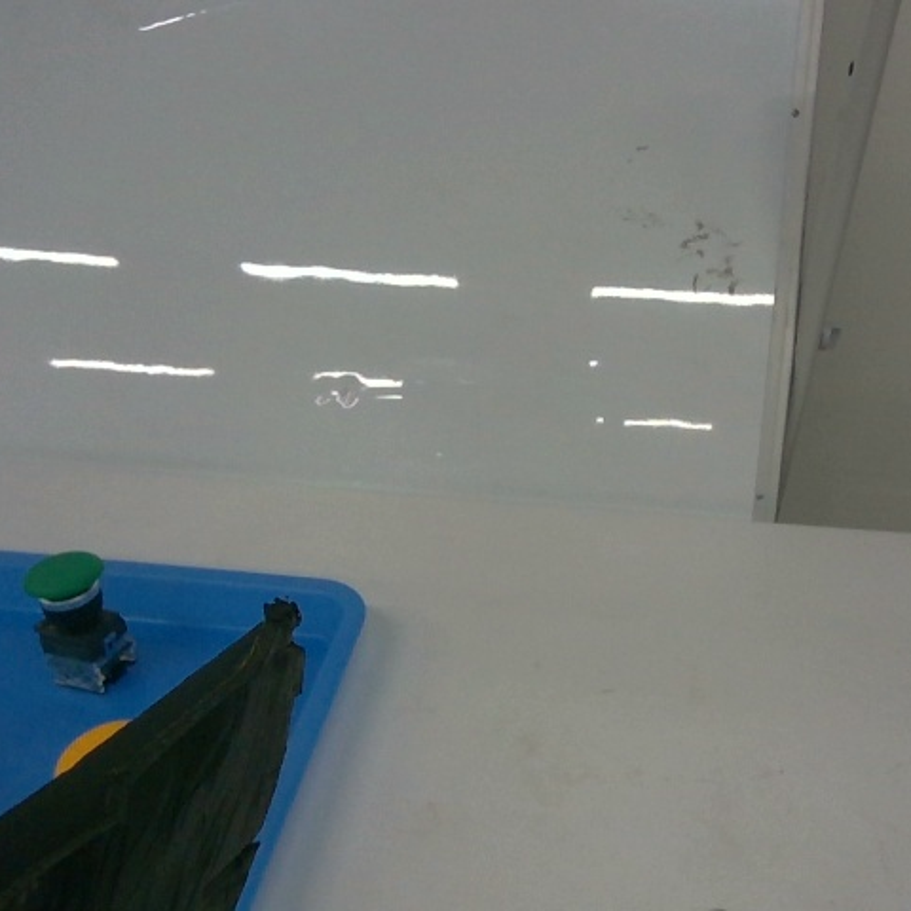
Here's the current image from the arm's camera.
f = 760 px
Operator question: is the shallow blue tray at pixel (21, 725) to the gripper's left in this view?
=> Yes.
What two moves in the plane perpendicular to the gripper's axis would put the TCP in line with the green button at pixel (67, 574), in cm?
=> 26.9 cm left and 18.2 cm down.
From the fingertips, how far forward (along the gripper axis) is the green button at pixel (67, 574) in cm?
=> 24.1 cm.
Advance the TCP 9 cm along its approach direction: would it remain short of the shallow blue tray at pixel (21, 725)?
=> Yes.
